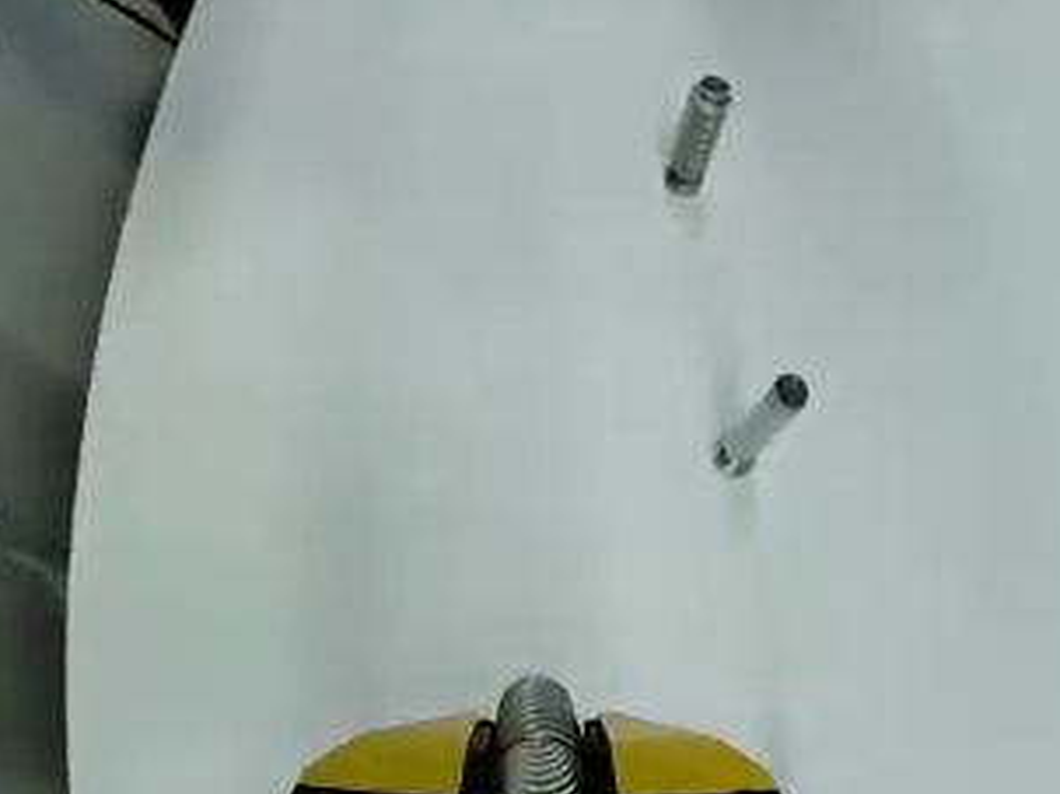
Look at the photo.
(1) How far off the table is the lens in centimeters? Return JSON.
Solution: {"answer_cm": 23.7}
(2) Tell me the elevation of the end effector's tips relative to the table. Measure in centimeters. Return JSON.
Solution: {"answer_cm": 9.8}
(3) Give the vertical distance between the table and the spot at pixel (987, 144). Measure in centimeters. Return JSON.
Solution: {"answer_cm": 0.0}
